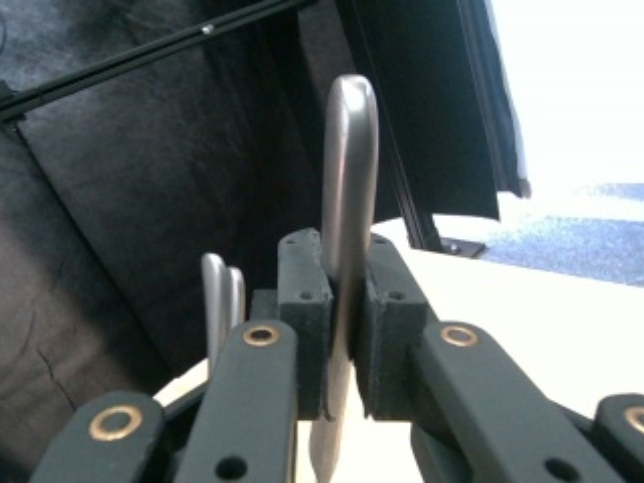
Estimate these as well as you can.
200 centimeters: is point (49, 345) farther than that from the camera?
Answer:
no
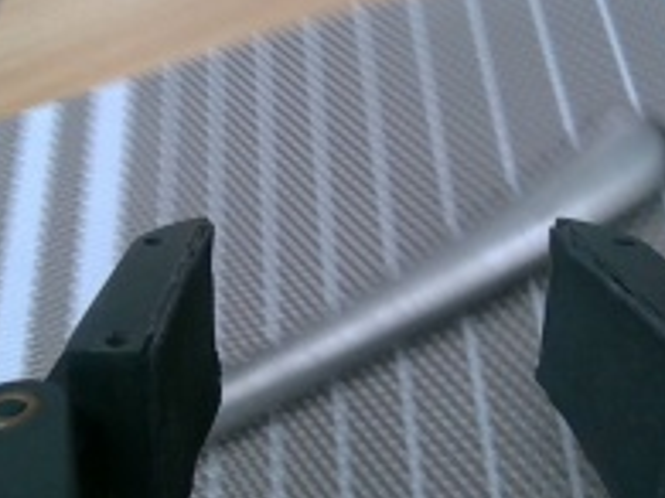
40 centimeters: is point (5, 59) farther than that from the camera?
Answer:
no
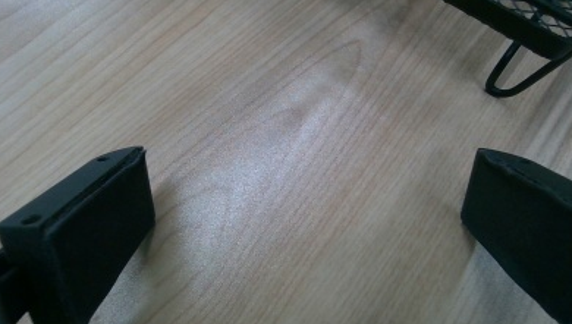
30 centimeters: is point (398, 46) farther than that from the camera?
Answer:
no
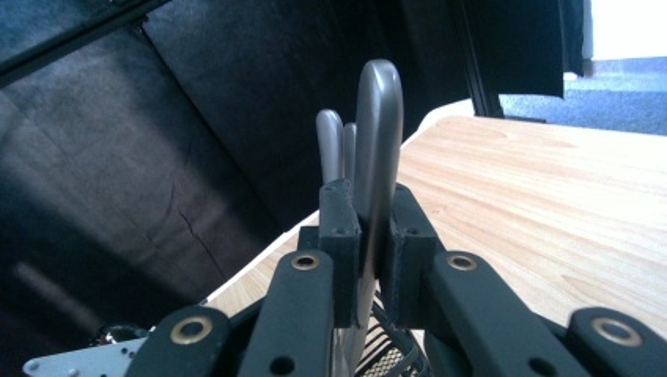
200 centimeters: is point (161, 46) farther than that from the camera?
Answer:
no
